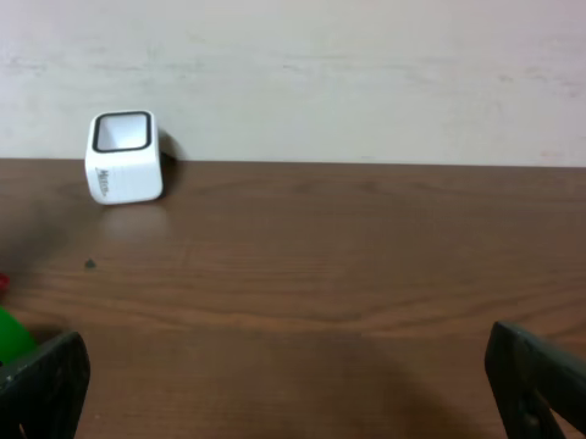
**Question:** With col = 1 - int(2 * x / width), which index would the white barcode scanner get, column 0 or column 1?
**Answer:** column 1

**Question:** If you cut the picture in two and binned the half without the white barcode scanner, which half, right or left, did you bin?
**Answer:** right

